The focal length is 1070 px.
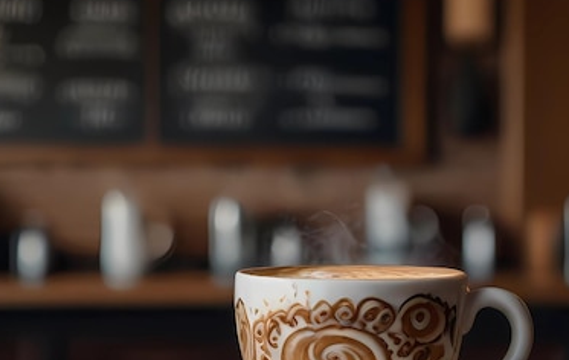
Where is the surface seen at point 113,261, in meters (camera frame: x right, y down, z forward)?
(-0.58, 0.28, 3.70)

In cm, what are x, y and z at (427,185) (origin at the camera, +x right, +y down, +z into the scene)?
(54, 2, 405)

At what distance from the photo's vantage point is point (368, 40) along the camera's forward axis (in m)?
4.02

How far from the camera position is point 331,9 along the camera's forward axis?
4.02 metres

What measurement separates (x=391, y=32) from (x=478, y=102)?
421mm

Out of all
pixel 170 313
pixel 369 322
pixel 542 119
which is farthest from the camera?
pixel 542 119

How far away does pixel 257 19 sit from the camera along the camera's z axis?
404 cm

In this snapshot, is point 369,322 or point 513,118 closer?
point 369,322

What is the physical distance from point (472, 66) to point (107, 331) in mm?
1693

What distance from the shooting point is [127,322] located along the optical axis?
3162mm

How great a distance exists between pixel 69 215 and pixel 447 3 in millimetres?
1626

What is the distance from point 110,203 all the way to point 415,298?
322 cm

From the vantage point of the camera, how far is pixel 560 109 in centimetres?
382

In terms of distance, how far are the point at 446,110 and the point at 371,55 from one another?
0.35 m

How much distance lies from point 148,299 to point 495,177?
154cm

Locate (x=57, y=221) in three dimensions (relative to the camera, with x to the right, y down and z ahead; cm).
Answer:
(-86, 16, 410)

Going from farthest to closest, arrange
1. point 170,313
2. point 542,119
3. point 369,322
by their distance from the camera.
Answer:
1. point 542,119
2. point 170,313
3. point 369,322

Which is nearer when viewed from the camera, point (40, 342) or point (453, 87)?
point (40, 342)

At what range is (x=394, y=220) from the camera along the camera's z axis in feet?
12.3

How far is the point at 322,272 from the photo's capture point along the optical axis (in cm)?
86

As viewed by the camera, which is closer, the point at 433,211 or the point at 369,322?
the point at 369,322

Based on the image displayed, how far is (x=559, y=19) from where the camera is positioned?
3.83 metres

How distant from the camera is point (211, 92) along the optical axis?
4.04m
